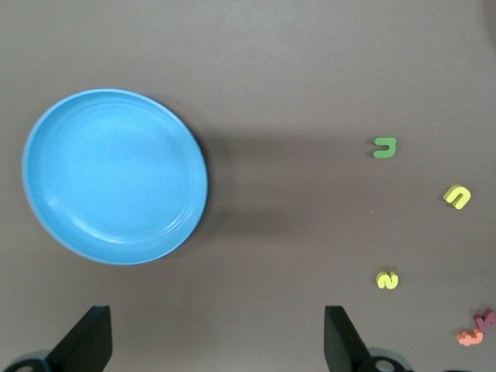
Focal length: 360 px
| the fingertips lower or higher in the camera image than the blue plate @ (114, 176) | lower |
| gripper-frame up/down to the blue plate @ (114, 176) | up 4.1 cm |
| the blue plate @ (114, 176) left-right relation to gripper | left |
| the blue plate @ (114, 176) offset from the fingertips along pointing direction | 24.7 cm |
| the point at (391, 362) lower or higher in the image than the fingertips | lower |
